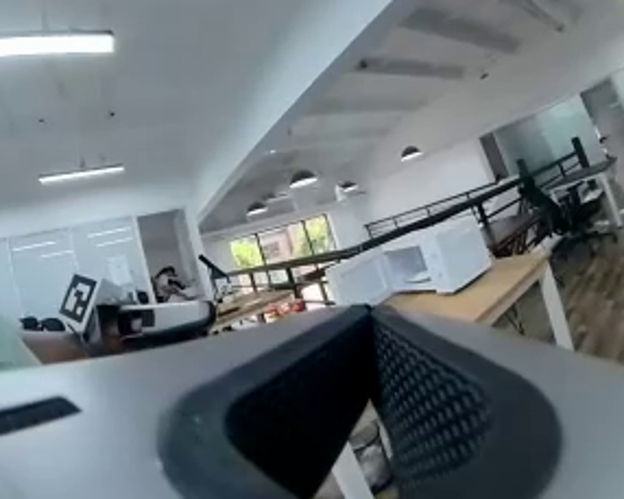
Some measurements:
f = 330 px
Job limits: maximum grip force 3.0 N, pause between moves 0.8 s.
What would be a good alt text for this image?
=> A gripper's view of a white microwave with its door open on a wooden table in a bright office.
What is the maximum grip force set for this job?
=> 3.0 N
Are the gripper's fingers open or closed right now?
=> Closed, with the tips touching
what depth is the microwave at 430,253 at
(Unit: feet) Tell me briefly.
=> 4.3 ft or so.
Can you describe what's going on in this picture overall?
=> A tilted wide-angle view from a gripper shows a bright, open office with white walls, hanging lamps and dark railings. A white microwave with its door open sits on a wooden table just past the gripper's fingers. Windows with greenery outside are visible in the background, and there is wood-look flooring on the right.
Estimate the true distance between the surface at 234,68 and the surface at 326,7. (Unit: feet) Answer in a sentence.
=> That's roughly 6.1 ft.
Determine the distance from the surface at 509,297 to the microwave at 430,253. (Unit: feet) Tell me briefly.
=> 1.2 ft
